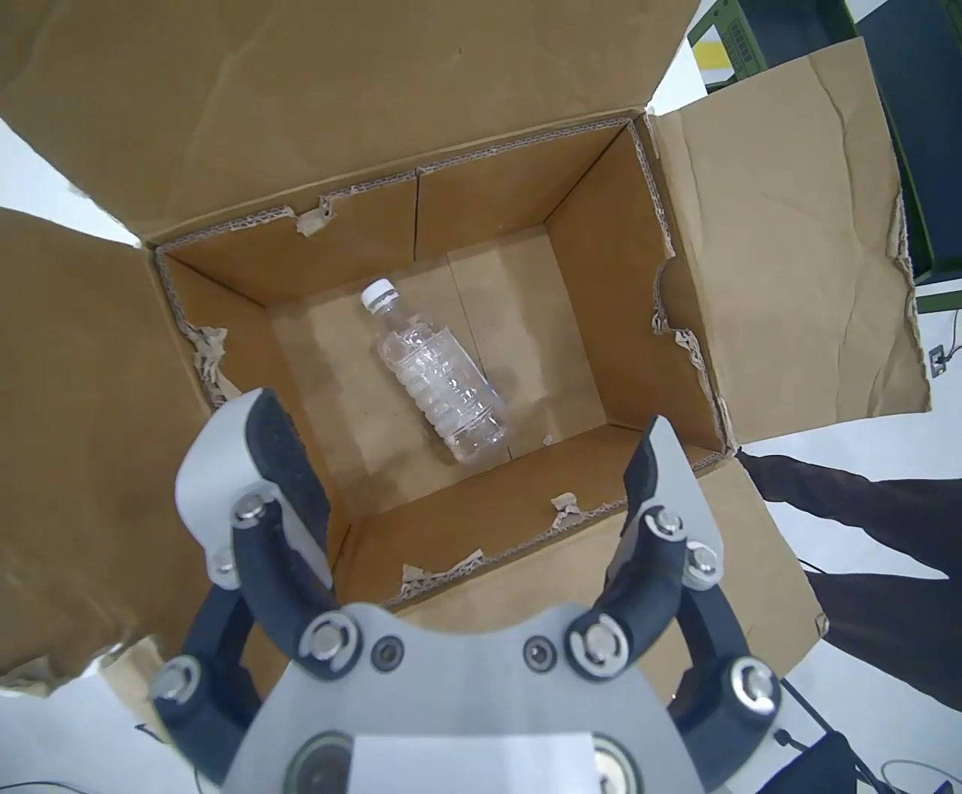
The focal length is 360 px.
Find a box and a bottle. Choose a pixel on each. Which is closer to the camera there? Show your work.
Box: pixel (709, 265), depth ≈ 22.6 cm
Bottle: pixel (429, 362), depth ≈ 31.0 cm
Comparison: 22.6 < 31.0
Closer: box
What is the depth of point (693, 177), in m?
0.217
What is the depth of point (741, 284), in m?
0.223
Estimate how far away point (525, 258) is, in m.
0.369
